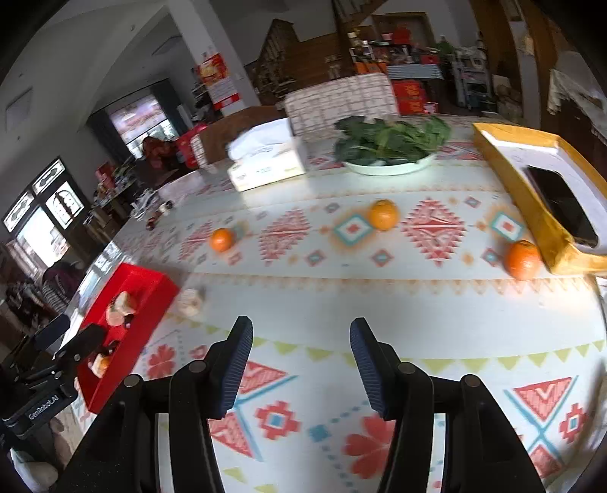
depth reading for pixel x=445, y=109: 221.5 centimeters
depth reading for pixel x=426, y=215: 22.6 centimeters
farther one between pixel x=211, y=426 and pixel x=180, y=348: Pixel x=180, y=348
